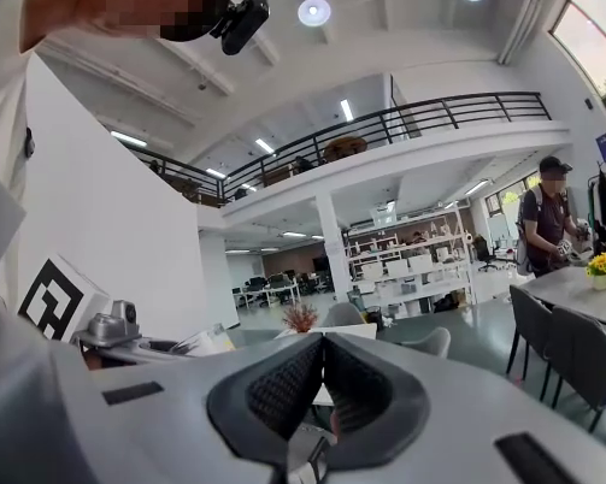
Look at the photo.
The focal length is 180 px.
Looking at the spot at <463, 131> and the spot at <323, 155>, the camera sits closer to the spot at <463, 131>.
The spot at <270, 218> appears at a camera distance of 4.97 m.
Looking at the spot at <351, 105> and the spot at <341, 278>, the camera sits closer to the spot at <341, 278>.
The segment joining the spot at <270, 218> and the spot at <213, 304> has a length of 2.84 m.
The image puts the spot at <212, 147> at a depth of 4.78 m.
